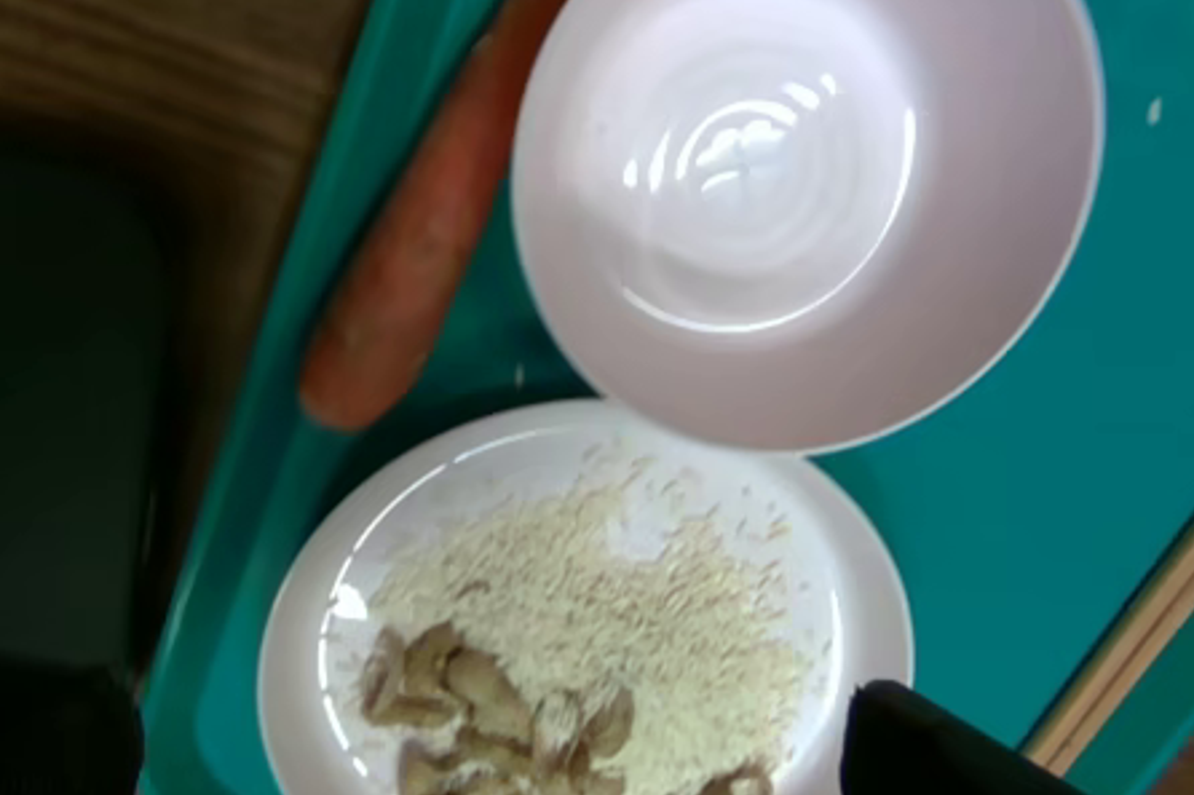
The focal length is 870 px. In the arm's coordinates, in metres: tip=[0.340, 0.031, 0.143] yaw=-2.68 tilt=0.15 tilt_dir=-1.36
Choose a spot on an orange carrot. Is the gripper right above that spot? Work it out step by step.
Orange carrot: pixel (376, 335)
Spot straight below the gripper: (472, 366)
Error right in the image ≈ -0.023 m
Error up in the image ≈ 0.015 m
Image right, in the arm's axes = (cos(yaw), sin(yaw)) = (cos(-2.68), sin(-2.68)) = (-0.895, -0.445)
Image up, in the arm's axes = (-sin(yaw), cos(yaw)) = (0.445, -0.895)
Move = error right · image right + error up · image up = -0.023 · (-0.895, -0.445) + 0.015 · (0.445, -0.895) = (0.027, -0.003) m
New position = tip + move = (0.340, 0.031) + (0.027, -0.003) = (0.367, 0.028) m
Length of the move = √(0.027² + (-0.003)²) = 0.027 m
Lined up (within 0.02 m)? 0.027 ≥ 0.02, so no
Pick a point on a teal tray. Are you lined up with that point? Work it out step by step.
Teal tray: pixel (1032, 496)
Spot straight below the gripper: (472, 366)
Error right in the image ≈ 0.164 m
Error up in the image ≈ -0.039 m
Image right, in the arm's axes = (cos(yaw), sin(yaw)) = (cos(-2.68), sin(-2.68)) = (-0.895, -0.445)
Image up, in the arm's axes = (-sin(yaw), cos(yaw)) = (0.445, -0.895)
Move = error right · image right + error up · image up = 0.164 · (-0.895, -0.445) + (-0.039) · (0.445, -0.895) = (-0.164, -0.038) m
New position = tip + move = (0.340, 0.031) + (-0.164, -0.038) = (0.176, -0.007) m
Length of the move = √((-0.164)² + (-0.038)²) = 0.168 m
Lined up (within 0.02 m)? 0.168 ≥ 0.02, so no
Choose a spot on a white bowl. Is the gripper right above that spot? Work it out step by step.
White bowl: pixel (809, 135)
Spot straight below the gripper: (472, 366)
Error right in the image ≈ 0.084 m
Error up in the image ≈ 0.061 m
Image right, in the arm's axes = (cos(yaw), sin(yaw)) = (cos(-2.68), sin(-2.68)) = (-0.895, -0.445)
Image up, in the arm's axes = (-sin(yaw), cos(yaw)) = (0.445, -0.895)
Move = error right · image right + error up · image up = 0.084 · (-0.895, -0.445) + 0.061 · (0.445, -0.895) = (-0.048, -0.092) m
New position = tip + move = (0.340, 0.031) + (-0.048, -0.092) = (0.292, -0.061) m
Length of the move = √((-0.048)² + (-0.092)²) = 0.104 m
Lined up (within 0.02 m)? 0.104 ≥ 0.02, so no
